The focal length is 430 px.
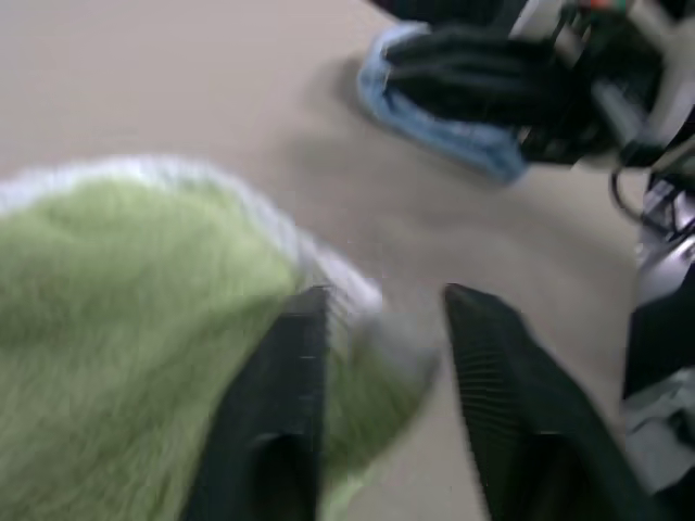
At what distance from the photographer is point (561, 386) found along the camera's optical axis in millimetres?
68

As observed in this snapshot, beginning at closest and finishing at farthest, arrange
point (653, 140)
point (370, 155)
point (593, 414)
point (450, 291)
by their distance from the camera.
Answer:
1. point (593, 414)
2. point (450, 291)
3. point (653, 140)
4. point (370, 155)

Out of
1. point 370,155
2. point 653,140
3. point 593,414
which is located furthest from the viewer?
point 370,155

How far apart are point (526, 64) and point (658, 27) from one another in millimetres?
47

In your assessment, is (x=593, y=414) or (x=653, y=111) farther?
(x=653, y=111)

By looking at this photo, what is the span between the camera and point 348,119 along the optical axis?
307 mm

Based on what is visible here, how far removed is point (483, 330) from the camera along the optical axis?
81mm

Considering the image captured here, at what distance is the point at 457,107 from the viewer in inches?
6.99

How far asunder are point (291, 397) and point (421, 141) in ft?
0.908

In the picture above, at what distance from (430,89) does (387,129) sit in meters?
0.148

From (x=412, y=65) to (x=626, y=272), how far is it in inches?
8.74

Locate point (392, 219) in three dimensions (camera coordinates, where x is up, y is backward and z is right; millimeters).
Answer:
(24, -240, 25)

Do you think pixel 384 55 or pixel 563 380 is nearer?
pixel 563 380

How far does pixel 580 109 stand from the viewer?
0.577 ft

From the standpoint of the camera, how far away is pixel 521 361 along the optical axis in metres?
0.071

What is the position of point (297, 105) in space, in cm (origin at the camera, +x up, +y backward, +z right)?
(10.9, -29.7, -3.5)

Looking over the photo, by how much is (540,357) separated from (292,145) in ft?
0.704

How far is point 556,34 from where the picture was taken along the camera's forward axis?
6.76 inches

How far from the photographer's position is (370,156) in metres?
0.280

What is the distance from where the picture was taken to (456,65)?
16.8cm

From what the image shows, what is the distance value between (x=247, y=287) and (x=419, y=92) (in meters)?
0.112

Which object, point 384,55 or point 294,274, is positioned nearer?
point 294,274

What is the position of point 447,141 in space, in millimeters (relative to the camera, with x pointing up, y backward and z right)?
(86, -305, 72)
